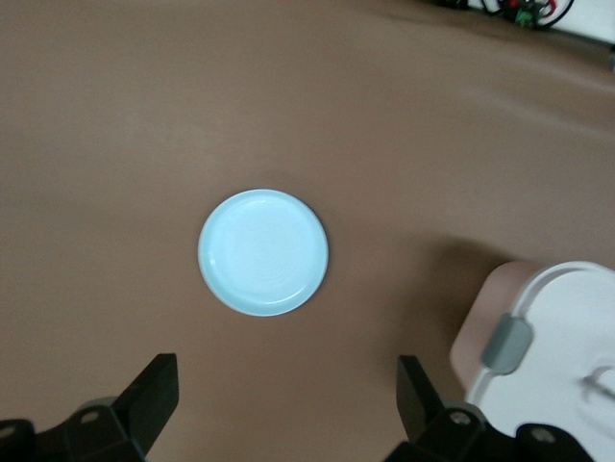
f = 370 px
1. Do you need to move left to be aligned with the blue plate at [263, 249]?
Yes.
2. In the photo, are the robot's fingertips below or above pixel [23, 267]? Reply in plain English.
The robot's fingertips appear below pixel [23, 267] in the photo.
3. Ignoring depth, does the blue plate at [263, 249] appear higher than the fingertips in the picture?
Yes.
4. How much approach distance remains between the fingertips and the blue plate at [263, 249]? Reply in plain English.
The blue plate at [263, 249] lies ahead of the gripper tips, along the gripper axis, by 39.1 centimetres.
